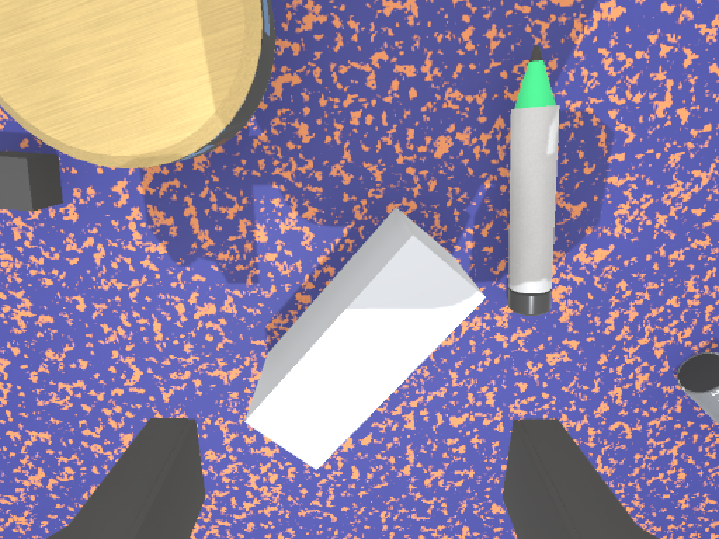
Tell me the distance from the camera to the block at pixel (360, 340). Give it in meters. Answer: 0.144 metres
Tell me the distance from the camera to the marker at pixel (532, 191). Give it in meters. Answer: 0.164 metres
Tell me the distance from the camera to point (25, 490). Give it in meters. Answer: 0.214 metres
Tell me the distance from the camera to point (200, 288). Give it in meters. Answer: 0.187 metres
Tell me the distance from the camera to point (513, 146). Give it in meters. Answer: 0.165 metres
Tell me the distance from the camera to the can at pixel (135, 75). Give it in meters. Answer: 0.131 metres
If I'm looking through this camera, how far away is point (315, 27)? Give it in meters. Answer: 0.160 metres
